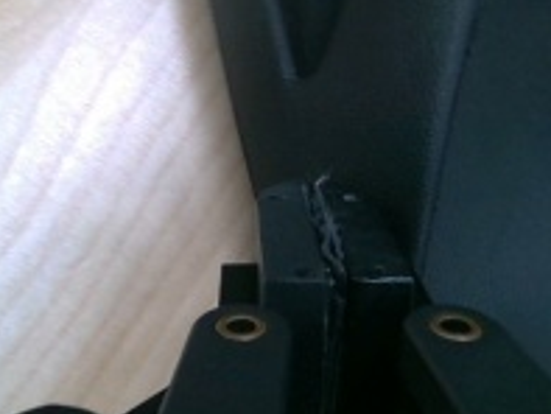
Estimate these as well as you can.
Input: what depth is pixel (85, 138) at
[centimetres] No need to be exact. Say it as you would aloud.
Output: thirteen centimetres
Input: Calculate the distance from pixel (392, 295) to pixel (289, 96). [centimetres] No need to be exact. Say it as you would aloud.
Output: five centimetres
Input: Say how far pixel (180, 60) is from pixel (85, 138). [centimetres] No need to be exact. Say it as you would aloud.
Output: three centimetres
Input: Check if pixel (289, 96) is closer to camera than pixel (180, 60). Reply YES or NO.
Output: YES
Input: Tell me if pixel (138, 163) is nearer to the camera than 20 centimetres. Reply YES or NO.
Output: YES
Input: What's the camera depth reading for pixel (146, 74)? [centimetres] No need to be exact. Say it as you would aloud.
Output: fourteen centimetres
